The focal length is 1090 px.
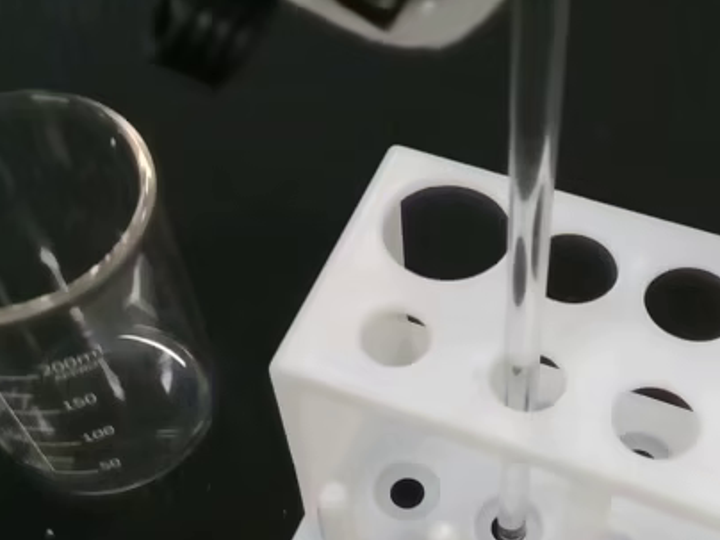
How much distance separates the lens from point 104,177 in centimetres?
28.5

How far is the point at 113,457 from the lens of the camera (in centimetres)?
30.0

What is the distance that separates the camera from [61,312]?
0.243 meters

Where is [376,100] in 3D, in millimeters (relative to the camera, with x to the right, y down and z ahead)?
(6, -62, 405)

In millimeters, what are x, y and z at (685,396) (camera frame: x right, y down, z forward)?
(69, 27, 225)

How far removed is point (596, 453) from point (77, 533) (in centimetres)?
16.2

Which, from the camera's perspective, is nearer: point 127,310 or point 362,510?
point 127,310

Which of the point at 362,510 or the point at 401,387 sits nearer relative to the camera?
the point at 401,387

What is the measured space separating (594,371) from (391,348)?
4.7cm

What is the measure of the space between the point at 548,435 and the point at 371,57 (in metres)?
0.230

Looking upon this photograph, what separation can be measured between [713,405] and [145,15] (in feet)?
0.973

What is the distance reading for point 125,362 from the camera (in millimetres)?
274

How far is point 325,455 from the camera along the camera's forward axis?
0.267 metres

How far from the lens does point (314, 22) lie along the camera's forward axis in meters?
0.431

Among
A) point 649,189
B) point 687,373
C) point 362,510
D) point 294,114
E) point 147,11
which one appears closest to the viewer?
point 687,373

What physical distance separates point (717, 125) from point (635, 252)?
159 millimetres

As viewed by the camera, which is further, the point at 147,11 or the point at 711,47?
the point at 147,11

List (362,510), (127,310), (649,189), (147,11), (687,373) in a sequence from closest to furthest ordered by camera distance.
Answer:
(687,373) < (127,310) < (362,510) < (649,189) < (147,11)

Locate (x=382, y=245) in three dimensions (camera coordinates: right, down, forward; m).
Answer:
(0.005, -0.006, 0.256)

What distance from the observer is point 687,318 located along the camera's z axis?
329 millimetres

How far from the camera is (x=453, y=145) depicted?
390mm

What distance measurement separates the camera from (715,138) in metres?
0.383
